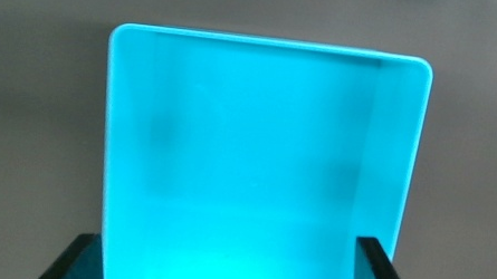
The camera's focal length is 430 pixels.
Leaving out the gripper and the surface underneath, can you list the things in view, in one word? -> Bin
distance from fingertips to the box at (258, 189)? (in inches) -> The gap between the jaw tips and the box at (258, 189) is about 11.4 in.
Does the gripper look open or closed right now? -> Open, fingers apart
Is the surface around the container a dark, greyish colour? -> Yes, the surface around it is dark grey.
